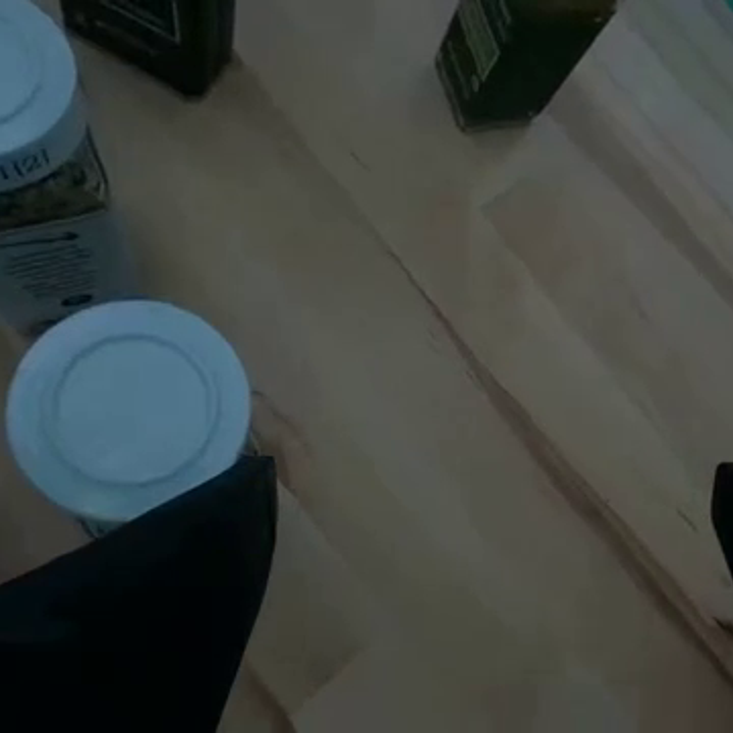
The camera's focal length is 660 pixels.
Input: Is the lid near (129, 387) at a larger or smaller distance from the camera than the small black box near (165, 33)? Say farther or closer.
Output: Closer
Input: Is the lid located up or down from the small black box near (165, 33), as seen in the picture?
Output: Down
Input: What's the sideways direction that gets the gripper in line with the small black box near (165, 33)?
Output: Left
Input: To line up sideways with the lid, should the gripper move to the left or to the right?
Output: Left
